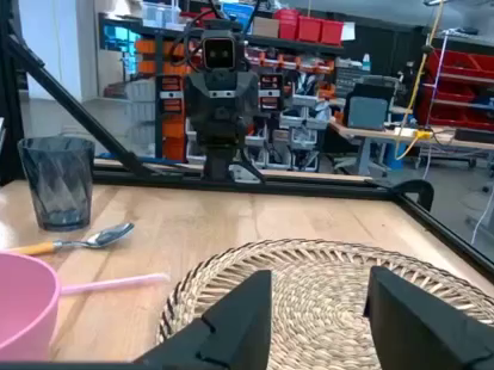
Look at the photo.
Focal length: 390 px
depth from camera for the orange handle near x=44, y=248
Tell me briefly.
The z-distance from the camera to the orange handle near x=44, y=248 is 46 cm.
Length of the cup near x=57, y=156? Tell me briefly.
Tip to tip, the cup near x=57, y=156 measures about 13 cm.
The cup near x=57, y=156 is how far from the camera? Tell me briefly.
Looking through the camera, the cup near x=57, y=156 is about 48 cm away.
